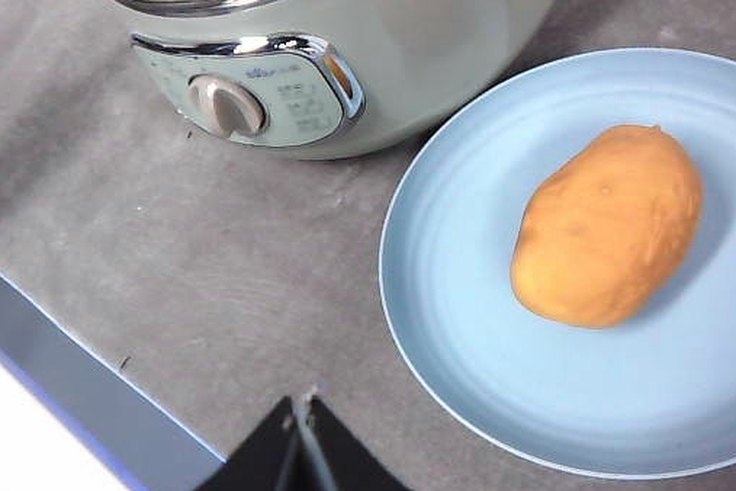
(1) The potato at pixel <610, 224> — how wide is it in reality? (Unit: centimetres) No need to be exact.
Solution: 6 centimetres
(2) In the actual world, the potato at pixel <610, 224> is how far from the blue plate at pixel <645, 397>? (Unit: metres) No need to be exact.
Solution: 0.08 metres
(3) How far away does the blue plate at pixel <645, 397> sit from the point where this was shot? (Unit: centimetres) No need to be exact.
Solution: 27 centimetres
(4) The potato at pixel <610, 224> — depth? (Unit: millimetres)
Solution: 253 millimetres
